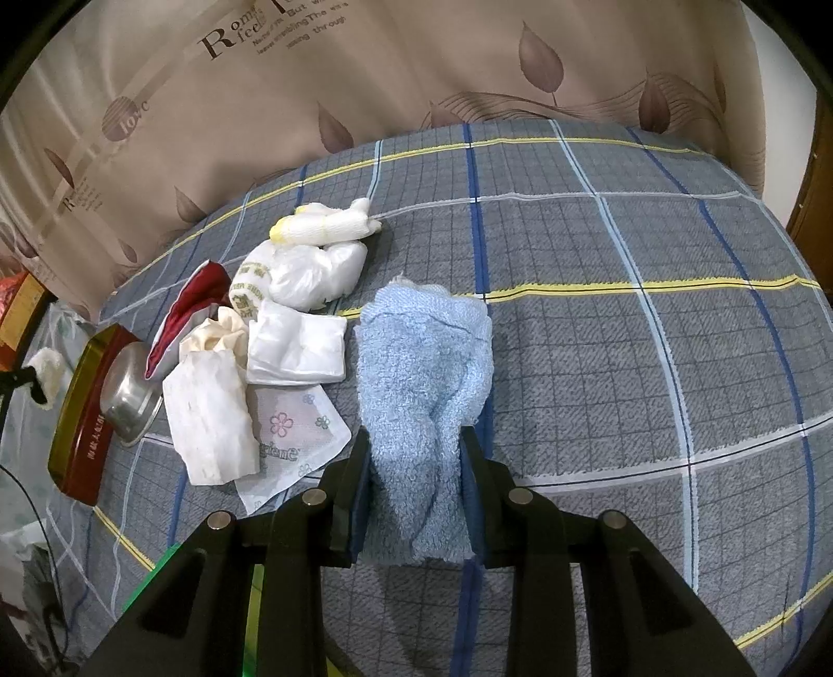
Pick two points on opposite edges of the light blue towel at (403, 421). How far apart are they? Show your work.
Actual size ≈ 4.3 cm
Edges: (360, 423), (478, 419)
Size in pixels = √((478 - 360)² + (423 - 419)²) = 118 px
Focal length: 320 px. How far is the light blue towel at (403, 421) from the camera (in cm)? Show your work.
Depth = focal length · actual size / size in pixels = 320 · 4.3 / 118 = 11.7 cm
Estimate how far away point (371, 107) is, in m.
0.292
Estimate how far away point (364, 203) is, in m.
0.227
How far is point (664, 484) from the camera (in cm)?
10.5
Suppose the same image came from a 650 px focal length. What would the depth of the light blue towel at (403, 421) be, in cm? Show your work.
Depth = focal length · actual size / size in pixels = 650 · 4.3 / 118 = 23.7 cm
